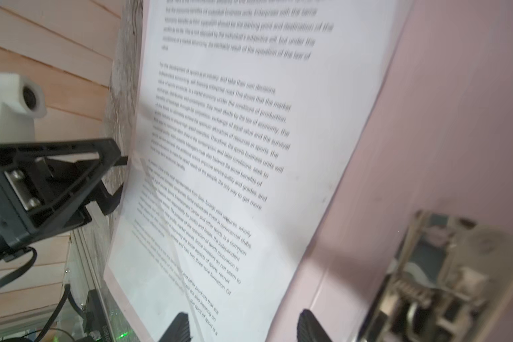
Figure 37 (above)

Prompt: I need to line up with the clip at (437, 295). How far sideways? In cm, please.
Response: Roughly 7.8 centimetres right.

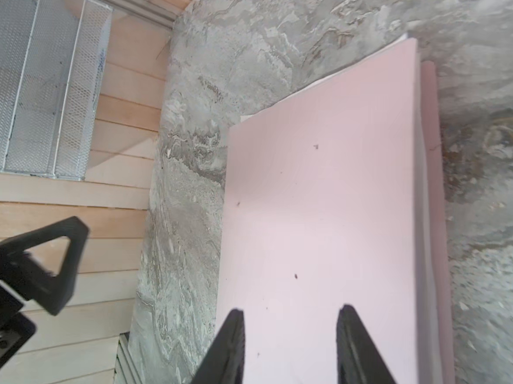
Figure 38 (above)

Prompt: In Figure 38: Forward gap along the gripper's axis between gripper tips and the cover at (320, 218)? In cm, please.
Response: 10.2 centimetres.

